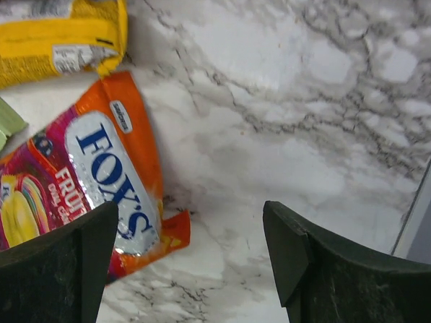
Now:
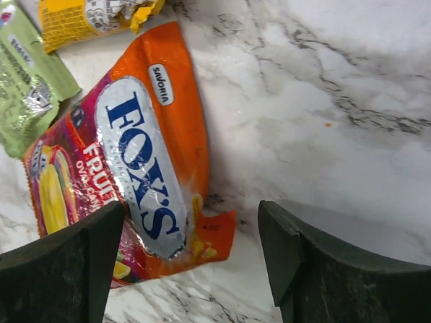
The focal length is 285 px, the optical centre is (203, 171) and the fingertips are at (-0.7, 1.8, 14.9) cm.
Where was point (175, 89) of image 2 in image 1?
[133, 120]
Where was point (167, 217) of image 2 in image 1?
[141, 218]
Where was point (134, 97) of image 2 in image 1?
[101, 128]
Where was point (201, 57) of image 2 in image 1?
[146, 92]
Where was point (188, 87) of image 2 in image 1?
[140, 116]
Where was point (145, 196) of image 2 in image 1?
[119, 205]
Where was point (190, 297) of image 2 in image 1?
[154, 289]
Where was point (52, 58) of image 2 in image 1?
out of view
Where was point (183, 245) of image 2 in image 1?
[155, 239]
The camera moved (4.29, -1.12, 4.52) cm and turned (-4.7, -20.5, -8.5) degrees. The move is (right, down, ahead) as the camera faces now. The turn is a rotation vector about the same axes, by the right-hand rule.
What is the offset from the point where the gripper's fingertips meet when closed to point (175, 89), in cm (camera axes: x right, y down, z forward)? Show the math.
Match in image 1: (133, 120)
Lens distortion: small
Without the rotation = (133, 120) rotated by (4.7, 20.5, 8.5) degrees = (246, 94)
Parallax in x = 246 - 175 = 71 px
Pixels from centre = 246 - 203 = 43 px
Depth = (focal length · move right - pixels from centre · move ahead) / parallax = (285 · 4.29 - 43 · 4.52) / 71 = (1222.65 - 194.36) / 71 = 1028.29 / 71 = 14.5 cm
Right of the camera = (x - centre x) · depth / focal length = (175 - 203) · 14.5 / 285 = -1.4 cm
Down from the camera = (y - centre y) · depth / focal length = (89 - 171) · 14.5 / 285 = -4.2 cm
From the fingertips = (right, down, depth) - fingertips = (-1.4, -4.2, 14.5) - (-0.7, 1.8, 14.9) = (-0.7, -6.0, -0.4) cm
Between the fingers? no
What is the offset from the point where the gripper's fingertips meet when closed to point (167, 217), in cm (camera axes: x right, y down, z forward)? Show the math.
Match in image 1: (141, 218)
Lens distortion: small
Without the rotation = (141, 218) rotated by (4.7, 20.5, 8.5) degrees = (240, 192)
Parallax in x = 240 - 167 = 73 px
Pixels from centre = 240 - 203 = 37 px
Depth = (focal length · move right - pixels from centre · move ahead) / parallax = (285 · 4.29 - 37 · 4.52) / 73 = (1222.65 - 167.24) / 73 = 1055.41 / 73 = 14.5 cm
Right of the camera = (x - centre x) · depth / focal length = (167 - 203) · 14.5 / 285 = -1.8 cm
Down from the camera = (y - centre y) · depth / focal length = (217 - 171) · 14.5 / 285 = 2.3 cm
From the fingertips = (right, down, depth) - fingertips = (-1.8, 2.3, 14.5) - (-0.7, 1.8, 14.9) = (-1.1, 0.5, -0.4) cm
Between the fingers? yes
